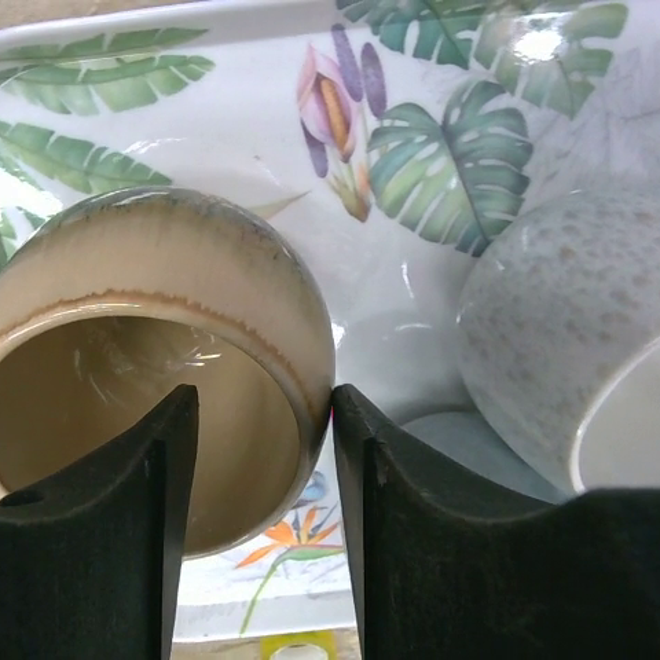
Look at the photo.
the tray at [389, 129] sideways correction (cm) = 4 to the right
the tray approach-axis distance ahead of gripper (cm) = 9
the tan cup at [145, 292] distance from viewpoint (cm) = 11
